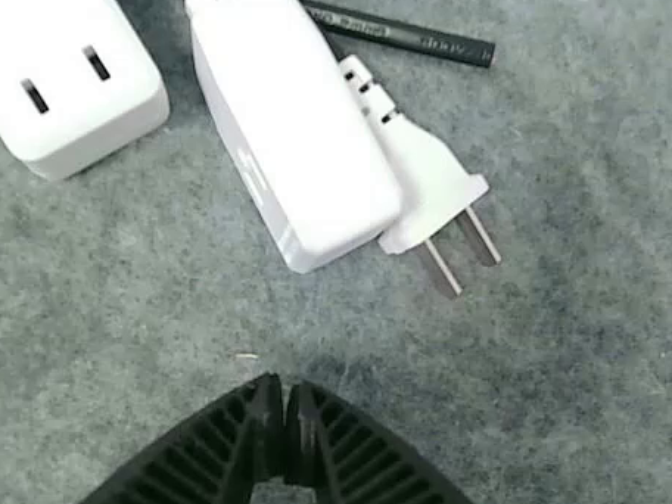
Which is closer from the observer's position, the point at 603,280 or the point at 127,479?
the point at 127,479

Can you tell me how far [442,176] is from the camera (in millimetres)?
135

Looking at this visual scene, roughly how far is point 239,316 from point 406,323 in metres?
0.037

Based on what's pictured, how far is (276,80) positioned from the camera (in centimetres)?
11.9

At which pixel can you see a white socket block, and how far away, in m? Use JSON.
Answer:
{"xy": [294, 121], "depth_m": 0.118}

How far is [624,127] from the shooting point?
0.164 meters

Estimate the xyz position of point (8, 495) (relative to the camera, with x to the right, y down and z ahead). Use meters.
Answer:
(-0.063, 0.047, 0.126)

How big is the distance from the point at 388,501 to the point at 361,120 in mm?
66

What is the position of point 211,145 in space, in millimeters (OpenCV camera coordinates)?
(-27, -23, 144)

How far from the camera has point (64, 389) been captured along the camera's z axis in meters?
0.131

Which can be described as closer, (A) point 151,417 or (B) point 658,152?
(A) point 151,417

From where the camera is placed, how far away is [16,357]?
0.426 feet

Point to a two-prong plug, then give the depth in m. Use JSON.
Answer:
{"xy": [429, 202], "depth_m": 0.133}

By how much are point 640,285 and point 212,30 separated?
0.112 metres

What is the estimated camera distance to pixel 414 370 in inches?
5.71

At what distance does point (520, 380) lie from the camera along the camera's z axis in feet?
0.490

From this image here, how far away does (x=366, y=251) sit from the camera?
0.147 m

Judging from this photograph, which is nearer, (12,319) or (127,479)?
(127,479)
